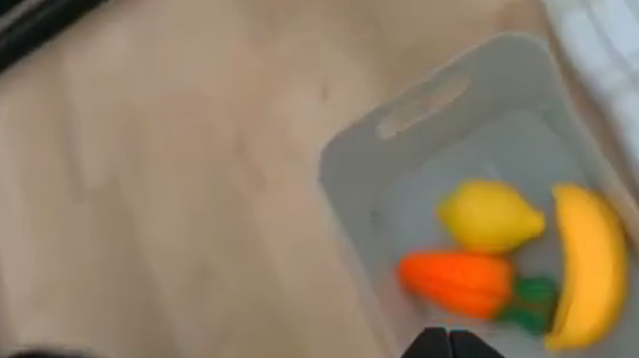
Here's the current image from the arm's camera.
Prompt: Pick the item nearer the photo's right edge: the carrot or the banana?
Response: the banana

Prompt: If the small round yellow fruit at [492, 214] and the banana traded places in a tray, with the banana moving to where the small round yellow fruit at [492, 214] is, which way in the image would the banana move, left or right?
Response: left

